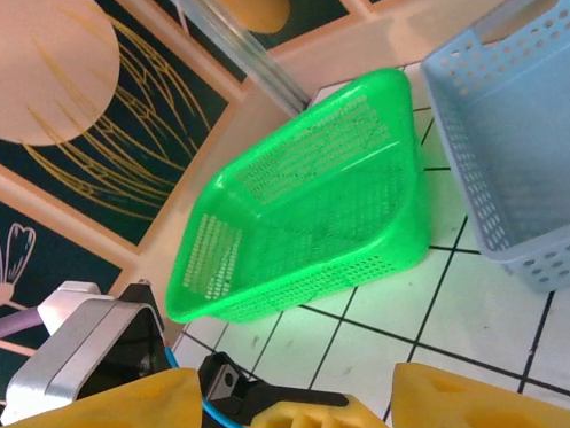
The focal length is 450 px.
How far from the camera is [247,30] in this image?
805 mm

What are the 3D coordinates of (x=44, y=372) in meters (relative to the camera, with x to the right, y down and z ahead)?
(-0.069, 0.045, 0.127)

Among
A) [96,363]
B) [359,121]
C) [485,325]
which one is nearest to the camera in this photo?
[96,363]

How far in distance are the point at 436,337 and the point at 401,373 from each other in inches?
13.77

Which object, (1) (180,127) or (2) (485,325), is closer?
(2) (485,325)

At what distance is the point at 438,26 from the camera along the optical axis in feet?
1.979

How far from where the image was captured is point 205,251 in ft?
2.182

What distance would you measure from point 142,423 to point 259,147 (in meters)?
0.601

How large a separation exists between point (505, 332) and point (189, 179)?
0.574 meters

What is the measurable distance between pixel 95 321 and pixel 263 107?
30.41 inches

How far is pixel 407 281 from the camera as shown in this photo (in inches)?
18.23

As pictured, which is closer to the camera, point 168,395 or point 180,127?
point 168,395

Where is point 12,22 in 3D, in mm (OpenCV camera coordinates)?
(-381, -268, 631)

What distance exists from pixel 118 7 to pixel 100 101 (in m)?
0.152

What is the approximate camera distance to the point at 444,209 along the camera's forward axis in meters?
0.482

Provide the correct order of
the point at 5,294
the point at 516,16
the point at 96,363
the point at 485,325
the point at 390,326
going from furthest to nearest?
the point at 5,294, the point at 516,16, the point at 390,326, the point at 485,325, the point at 96,363

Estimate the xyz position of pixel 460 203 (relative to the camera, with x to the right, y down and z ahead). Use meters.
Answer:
(0.183, -0.011, 0.472)

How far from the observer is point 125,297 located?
0.155 meters

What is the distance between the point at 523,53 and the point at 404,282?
0.282 meters

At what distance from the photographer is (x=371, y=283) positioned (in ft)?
1.625

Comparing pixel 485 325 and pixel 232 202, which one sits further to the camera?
pixel 232 202

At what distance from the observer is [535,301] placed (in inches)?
14.31

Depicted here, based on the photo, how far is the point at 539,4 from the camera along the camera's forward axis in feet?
1.536
